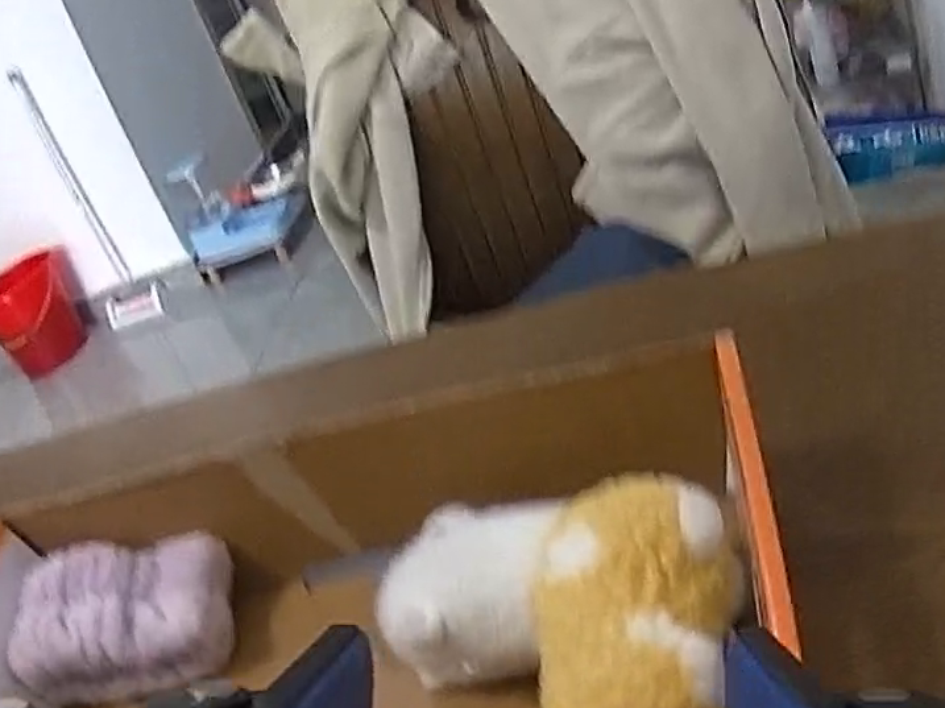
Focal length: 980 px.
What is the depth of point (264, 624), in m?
0.39
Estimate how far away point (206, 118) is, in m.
2.98
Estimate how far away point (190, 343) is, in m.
2.49
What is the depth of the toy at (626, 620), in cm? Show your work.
Real size ≈ 5.7 cm
Edges: (537, 627), (737, 613)
Apparent size = √((737 - 537)² + (627 - 613)²) = 200 px
Depth = focal length · real size / apparent size = 980 · 5.7 / 200 = 27.9 cm
